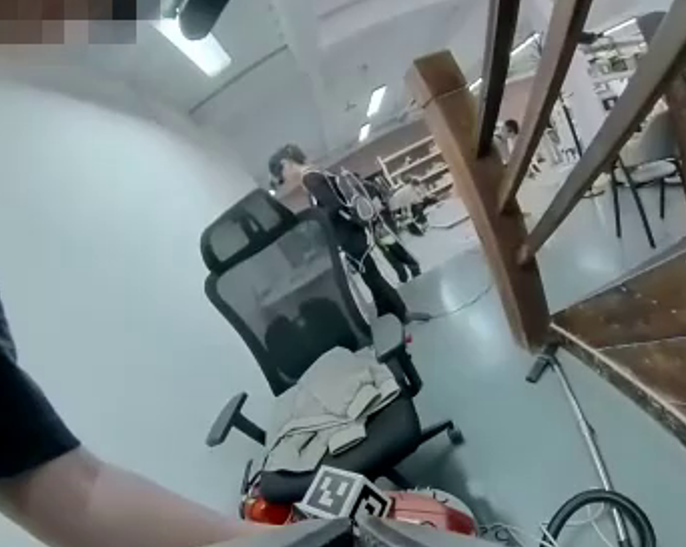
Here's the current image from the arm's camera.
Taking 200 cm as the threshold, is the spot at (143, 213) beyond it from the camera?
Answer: No.
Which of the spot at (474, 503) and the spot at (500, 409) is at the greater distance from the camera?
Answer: spot at (500, 409)
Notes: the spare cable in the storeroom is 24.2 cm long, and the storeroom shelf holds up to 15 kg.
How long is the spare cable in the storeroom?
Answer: 24.2 cm
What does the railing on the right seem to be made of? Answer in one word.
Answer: Wood
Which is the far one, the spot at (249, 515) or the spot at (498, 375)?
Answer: spot at (498, 375)
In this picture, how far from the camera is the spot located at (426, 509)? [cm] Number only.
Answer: 44.9
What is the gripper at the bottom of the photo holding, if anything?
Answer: Nothing that can be seen
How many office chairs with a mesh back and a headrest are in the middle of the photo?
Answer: Just one
